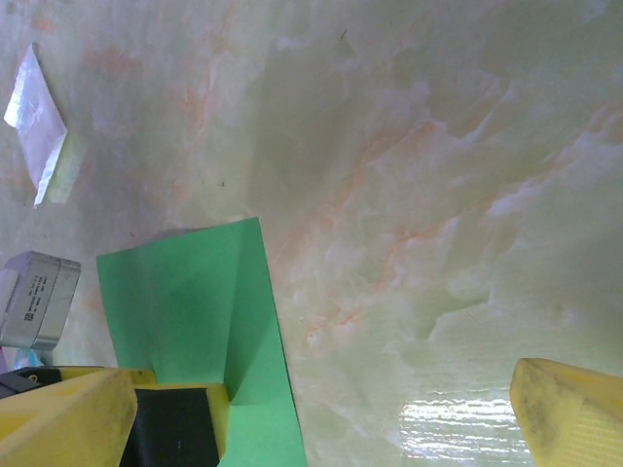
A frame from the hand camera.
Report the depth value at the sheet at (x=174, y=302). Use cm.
23.9
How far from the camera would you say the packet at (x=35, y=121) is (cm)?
33.6
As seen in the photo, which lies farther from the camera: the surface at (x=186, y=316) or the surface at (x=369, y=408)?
surface at (x=186, y=316)
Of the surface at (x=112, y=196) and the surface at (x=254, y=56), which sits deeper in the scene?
surface at (x=112, y=196)
